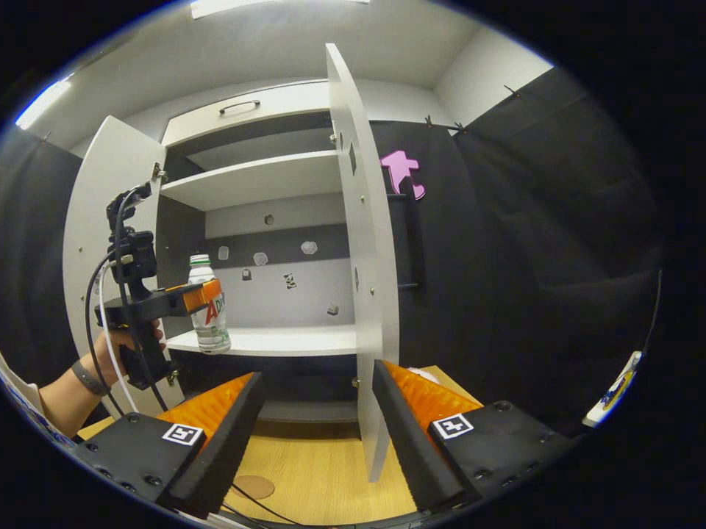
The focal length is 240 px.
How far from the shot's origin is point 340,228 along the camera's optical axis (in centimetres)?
75.7

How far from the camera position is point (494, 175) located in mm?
887

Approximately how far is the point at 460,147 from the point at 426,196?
1.428 feet

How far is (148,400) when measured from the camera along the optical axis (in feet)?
0.951

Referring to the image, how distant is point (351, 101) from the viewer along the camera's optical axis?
204 mm

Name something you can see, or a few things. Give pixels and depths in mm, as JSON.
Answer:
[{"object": "shelf", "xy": [273, 339], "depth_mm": 533}]

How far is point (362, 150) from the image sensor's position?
202 mm

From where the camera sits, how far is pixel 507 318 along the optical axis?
2.783 feet

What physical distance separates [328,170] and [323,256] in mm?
321

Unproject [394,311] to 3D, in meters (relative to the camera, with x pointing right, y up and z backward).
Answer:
(0.036, -0.045, -0.195)

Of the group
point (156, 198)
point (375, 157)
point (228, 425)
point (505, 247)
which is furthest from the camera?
point (505, 247)

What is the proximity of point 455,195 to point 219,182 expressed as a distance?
94.9 cm

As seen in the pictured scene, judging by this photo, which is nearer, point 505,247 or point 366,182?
point 366,182

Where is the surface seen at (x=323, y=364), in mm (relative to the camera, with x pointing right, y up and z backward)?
(-91, -389, -736)

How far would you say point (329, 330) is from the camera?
2.047 feet

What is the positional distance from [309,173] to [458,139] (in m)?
0.971

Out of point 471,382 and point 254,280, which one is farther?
point 471,382

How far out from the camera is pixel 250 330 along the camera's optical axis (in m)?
0.626
